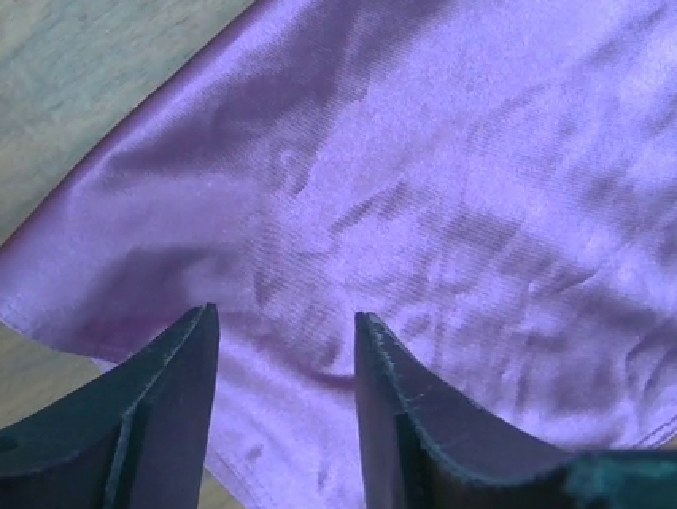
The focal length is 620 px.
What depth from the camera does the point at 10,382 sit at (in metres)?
0.230

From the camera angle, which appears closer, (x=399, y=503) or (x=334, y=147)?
(x=399, y=503)

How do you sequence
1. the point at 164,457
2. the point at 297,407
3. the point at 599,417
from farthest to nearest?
the point at 599,417
the point at 297,407
the point at 164,457

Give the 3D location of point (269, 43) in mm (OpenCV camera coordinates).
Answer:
(-23, -70, 201)

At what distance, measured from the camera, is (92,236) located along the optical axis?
20.0cm

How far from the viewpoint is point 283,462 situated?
254 millimetres

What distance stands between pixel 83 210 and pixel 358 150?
9.4cm

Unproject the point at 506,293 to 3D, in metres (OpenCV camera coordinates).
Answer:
(0.065, 0.015, 0.244)

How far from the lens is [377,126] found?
21.6cm

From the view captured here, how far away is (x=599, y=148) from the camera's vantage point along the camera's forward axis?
0.228 m

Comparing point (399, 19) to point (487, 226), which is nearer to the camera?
point (399, 19)

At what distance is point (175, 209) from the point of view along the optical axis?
214mm

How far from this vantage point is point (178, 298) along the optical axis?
0.219 m

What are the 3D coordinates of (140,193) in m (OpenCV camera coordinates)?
(-0.067, -0.021, 0.206)

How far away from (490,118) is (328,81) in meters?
0.060

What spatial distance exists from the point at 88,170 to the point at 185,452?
119 mm

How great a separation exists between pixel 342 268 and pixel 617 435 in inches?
5.64

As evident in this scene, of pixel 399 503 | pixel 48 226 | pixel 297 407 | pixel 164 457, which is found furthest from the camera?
pixel 297 407

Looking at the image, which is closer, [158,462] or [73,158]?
[158,462]

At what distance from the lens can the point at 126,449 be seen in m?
0.074

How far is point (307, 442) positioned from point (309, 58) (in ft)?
0.490

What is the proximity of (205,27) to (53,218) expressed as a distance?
3.10 inches

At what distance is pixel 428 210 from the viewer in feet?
0.749
